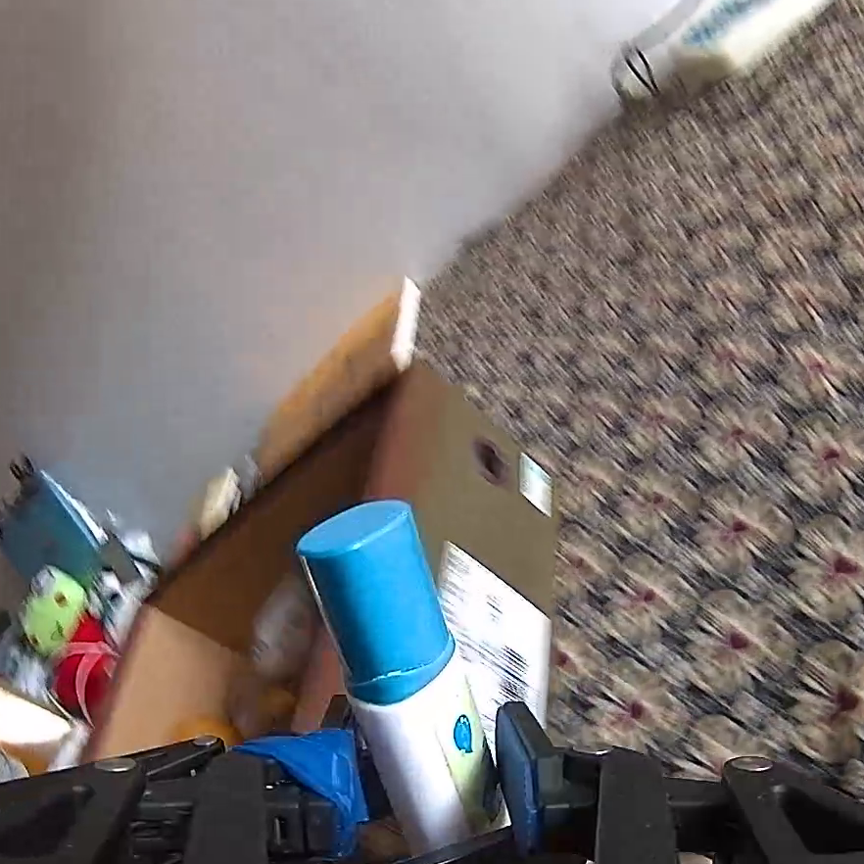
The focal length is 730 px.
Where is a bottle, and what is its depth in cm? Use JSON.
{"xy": [363, 559], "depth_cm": 10.2}
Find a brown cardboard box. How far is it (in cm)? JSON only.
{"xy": [418, 445], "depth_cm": 26.6}
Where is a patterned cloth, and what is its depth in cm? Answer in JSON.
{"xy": [853, 348], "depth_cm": 25.7}
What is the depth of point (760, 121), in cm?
39.0
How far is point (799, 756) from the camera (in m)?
0.200
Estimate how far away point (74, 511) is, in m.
0.969
